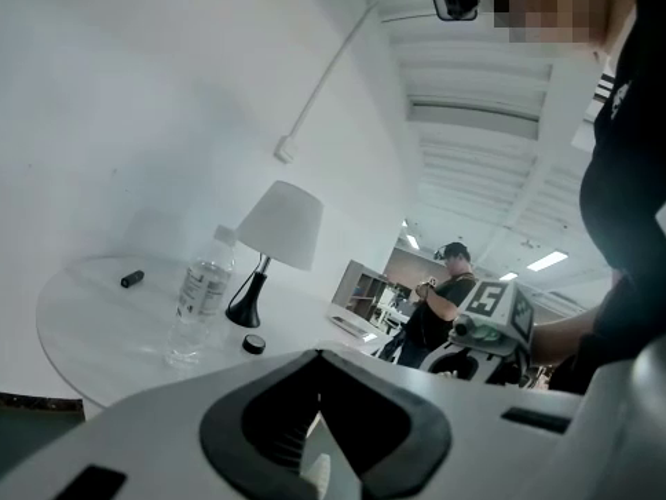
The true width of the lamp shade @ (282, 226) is 16 centimeters.
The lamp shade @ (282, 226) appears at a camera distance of 44 centimeters.
